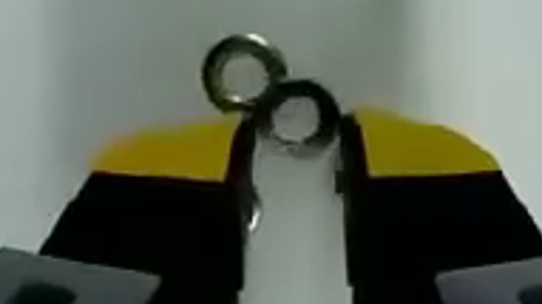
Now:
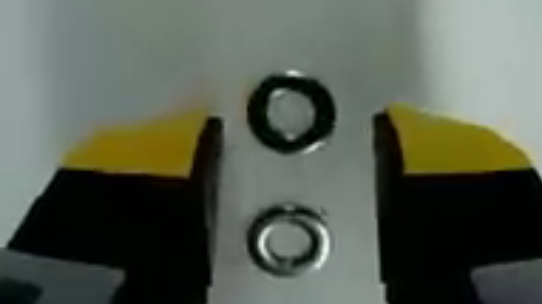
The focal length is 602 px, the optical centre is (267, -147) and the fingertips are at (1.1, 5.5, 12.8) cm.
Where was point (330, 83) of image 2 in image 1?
[295, 58]
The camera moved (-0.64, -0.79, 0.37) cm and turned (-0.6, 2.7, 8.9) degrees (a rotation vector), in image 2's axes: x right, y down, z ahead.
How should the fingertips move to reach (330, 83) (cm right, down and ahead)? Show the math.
Match in image 1: (295, 58)
Lens distortion: too large to triangulate
Estimated depth: about 12.8 cm
Right of the camera: about 1.4 cm
Down from the camera: about 5.2 cm
Offset = (right, down, depth) - fingertips = (1.4, 5.2, 12.8) - (1.1, 5.5, 12.8) = (0.3, -0.3, 0.0) cm
If I closed now, would that point be between the fingertips? yes
